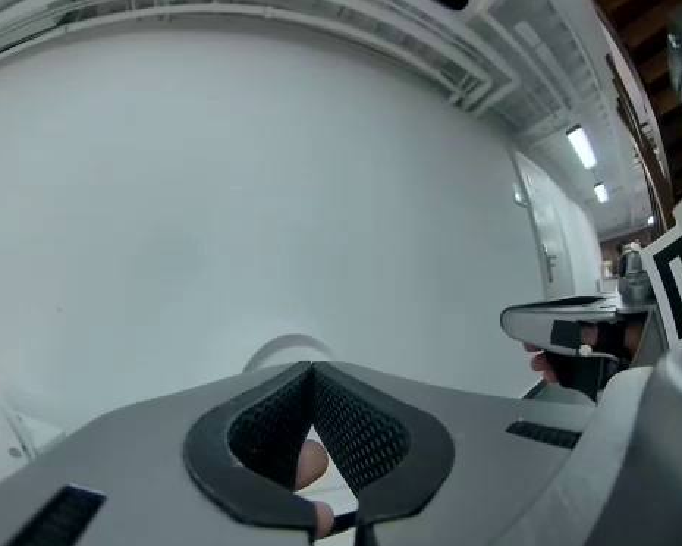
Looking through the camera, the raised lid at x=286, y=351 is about 0.591 m away.
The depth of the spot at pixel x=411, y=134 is 1.076 m.
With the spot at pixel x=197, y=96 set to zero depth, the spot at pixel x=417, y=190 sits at 0.380 m.
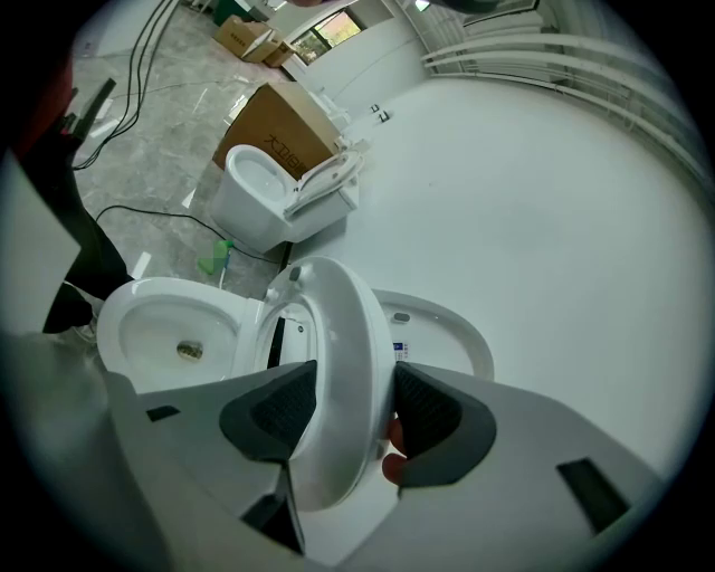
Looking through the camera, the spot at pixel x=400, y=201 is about 0.750 m away.
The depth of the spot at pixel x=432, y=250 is 0.539 m.
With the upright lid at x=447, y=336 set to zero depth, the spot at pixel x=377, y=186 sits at 0.582 m.
